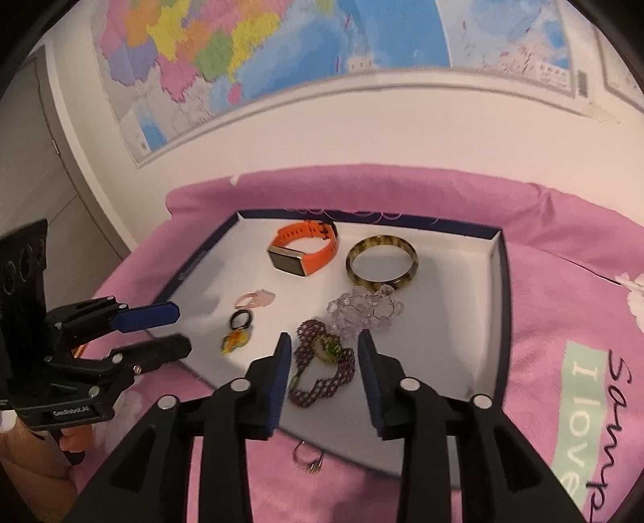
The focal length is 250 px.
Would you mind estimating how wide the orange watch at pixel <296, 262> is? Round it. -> about 6 cm
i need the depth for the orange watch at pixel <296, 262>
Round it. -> about 21 cm
